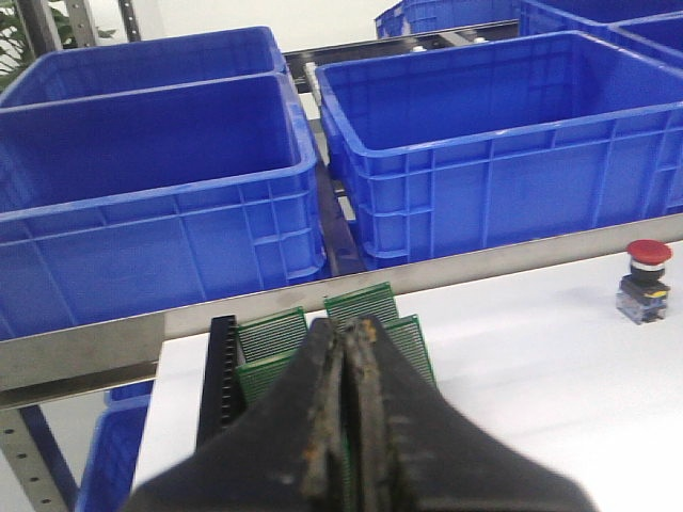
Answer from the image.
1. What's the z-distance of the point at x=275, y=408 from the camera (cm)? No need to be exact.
8 centimeters
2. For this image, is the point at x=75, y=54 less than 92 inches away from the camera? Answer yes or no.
Yes
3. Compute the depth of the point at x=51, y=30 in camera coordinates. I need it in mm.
1114 millimeters
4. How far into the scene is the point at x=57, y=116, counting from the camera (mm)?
730 millimeters
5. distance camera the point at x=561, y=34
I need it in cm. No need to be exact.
81 centimeters
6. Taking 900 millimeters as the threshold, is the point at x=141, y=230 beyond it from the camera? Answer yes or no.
No
